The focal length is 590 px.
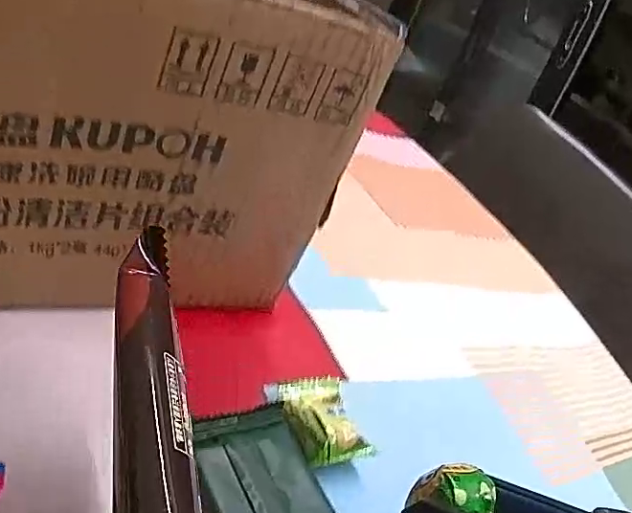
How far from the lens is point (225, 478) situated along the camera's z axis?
0.631ft

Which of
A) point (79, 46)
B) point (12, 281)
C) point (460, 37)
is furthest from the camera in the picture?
point (460, 37)

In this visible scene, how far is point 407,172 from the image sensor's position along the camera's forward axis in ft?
1.898

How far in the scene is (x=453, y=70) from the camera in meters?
1.800

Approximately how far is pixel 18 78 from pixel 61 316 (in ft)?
0.366

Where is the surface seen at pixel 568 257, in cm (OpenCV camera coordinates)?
(29.2, -1.2, 63.8)

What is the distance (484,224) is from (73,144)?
1.446ft

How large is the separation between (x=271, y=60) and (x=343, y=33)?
0.097ft

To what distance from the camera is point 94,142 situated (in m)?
0.193

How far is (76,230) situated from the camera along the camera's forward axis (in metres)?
0.213

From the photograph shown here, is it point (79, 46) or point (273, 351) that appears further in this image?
point (273, 351)

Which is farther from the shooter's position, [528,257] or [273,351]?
[528,257]

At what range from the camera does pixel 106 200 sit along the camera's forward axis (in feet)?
0.692

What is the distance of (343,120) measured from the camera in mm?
235

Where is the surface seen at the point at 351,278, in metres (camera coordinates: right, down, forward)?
(0.022, 0.013, 0.362)

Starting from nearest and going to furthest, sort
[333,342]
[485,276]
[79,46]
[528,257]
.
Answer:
[79,46], [333,342], [485,276], [528,257]

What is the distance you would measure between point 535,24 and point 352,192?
1.347 metres

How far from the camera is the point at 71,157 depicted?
0.192 meters

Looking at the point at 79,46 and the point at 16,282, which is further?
the point at 16,282

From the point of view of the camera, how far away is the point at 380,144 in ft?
2.034

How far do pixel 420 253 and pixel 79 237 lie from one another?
27.9 cm

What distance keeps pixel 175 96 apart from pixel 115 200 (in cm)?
4.7

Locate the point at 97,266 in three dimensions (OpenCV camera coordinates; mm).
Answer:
(-89, 3, 230)
